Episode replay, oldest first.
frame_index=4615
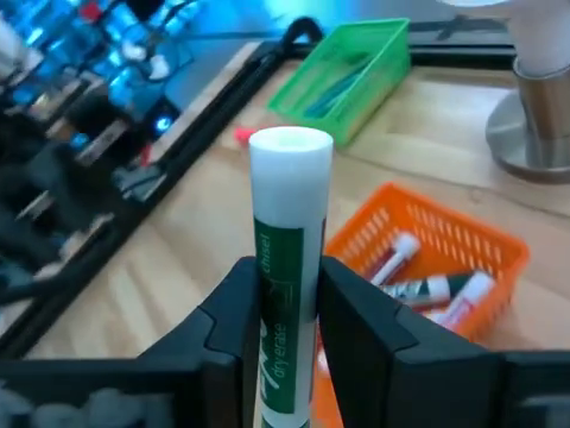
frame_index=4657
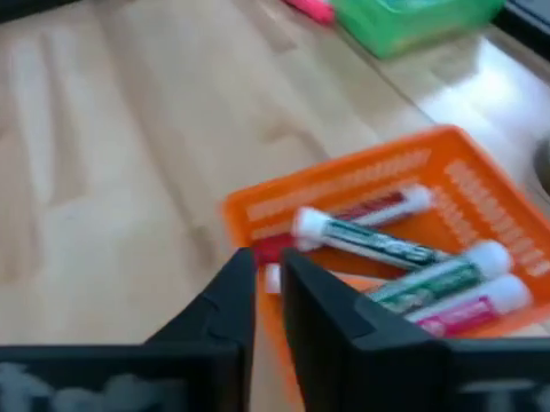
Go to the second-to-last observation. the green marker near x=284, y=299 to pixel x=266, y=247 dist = 1.4 cm
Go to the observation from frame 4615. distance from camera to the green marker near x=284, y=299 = 9.2 cm
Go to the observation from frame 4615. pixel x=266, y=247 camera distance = 8.8 cm
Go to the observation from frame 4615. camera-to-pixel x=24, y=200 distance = 26.5 cm
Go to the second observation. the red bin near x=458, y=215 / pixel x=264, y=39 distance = 24.9 cm
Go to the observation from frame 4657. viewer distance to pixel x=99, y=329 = 22.1 cm
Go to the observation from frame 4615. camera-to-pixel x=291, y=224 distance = 8.4 cm
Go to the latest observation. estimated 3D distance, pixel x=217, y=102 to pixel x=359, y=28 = 15.3 cm
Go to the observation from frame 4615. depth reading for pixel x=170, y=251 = 50.9 cm
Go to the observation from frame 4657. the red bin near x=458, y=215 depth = 24.1 cm
